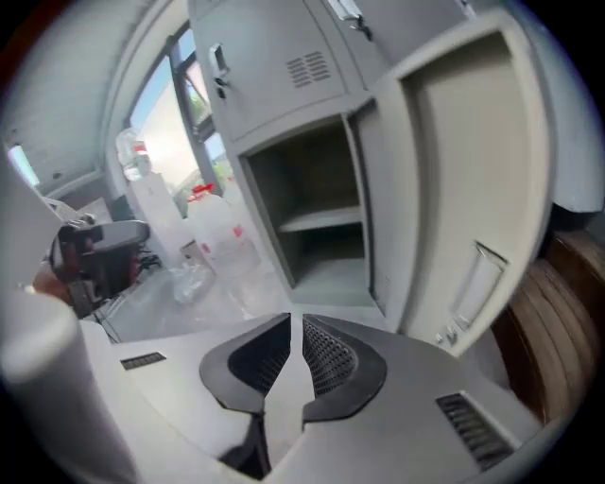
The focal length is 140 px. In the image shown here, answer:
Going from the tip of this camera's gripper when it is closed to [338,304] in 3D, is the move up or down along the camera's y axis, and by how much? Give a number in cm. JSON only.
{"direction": "down", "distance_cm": 15.1}

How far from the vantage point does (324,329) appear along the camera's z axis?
8.2cm

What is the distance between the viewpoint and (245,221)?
0.588 meters

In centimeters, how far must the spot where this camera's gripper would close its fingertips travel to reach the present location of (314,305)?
41.3

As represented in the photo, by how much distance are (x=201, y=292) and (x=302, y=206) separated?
726 millimetres

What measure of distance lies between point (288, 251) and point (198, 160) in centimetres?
131.1

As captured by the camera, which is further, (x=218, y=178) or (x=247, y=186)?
(x=218, y=178)

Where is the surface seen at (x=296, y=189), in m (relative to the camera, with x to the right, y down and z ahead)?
(-0.013, -0.220, 0.562)

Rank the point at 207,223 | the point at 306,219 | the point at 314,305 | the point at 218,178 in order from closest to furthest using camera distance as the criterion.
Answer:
1. the point at 306,219
2. the point at 314,305
3. the point at 207,223
4. the point at 218,178

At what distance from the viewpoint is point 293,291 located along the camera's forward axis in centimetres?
48.3

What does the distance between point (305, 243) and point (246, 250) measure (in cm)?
37.8

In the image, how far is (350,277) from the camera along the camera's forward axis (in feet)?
1.478

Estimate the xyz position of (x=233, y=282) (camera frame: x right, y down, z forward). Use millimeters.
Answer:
(-364, 215, 739)

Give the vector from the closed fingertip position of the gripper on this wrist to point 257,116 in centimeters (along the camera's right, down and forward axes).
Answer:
(-7.7, -30.7, 11.8)

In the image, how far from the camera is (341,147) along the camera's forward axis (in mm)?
456

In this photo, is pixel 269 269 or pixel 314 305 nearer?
pixel 314 305

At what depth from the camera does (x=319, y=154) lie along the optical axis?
1.618 ft

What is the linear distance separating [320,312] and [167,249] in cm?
116.2

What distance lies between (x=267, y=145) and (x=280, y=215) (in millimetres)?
207

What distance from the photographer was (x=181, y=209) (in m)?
1.587

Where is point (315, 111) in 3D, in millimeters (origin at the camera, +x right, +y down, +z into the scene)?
(28, -232, 197)

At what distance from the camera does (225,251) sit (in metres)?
0.705

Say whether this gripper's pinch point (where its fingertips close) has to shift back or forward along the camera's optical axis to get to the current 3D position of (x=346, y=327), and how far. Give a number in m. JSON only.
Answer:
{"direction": "back", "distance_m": 0.026}

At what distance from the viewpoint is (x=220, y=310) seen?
582mm

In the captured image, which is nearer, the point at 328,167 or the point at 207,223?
the point at 328,167

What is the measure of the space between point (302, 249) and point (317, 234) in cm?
14.7

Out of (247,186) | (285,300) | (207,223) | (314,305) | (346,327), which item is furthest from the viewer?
(207,223)
